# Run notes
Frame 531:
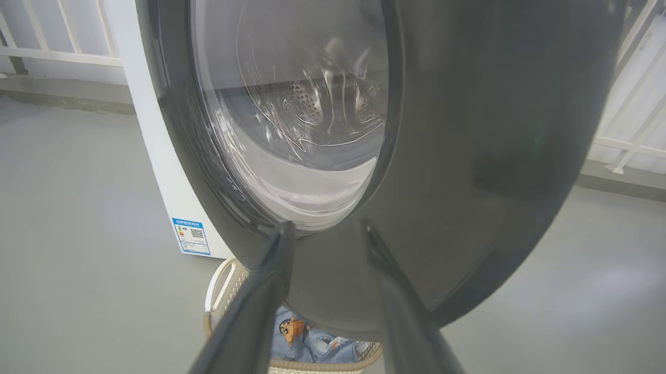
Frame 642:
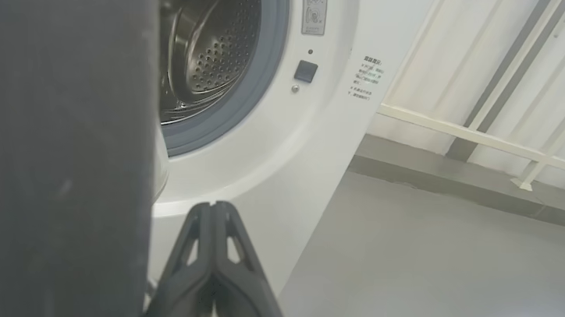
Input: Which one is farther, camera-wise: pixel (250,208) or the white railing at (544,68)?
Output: The white railing at (544,68).
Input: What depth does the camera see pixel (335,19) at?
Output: About 0.405m.
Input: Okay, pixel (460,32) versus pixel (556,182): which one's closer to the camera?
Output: The closer one is pixel (460,32).
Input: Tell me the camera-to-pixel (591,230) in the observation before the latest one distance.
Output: 0.918m or so.
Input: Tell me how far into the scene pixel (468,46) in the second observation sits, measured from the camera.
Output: It's 1.352m away.
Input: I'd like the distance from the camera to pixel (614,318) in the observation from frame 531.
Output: Estimated at 0.611m.
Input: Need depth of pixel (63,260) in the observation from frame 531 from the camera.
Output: Around 0.547m.
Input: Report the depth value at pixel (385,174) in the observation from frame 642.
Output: Approximately 1.452m.
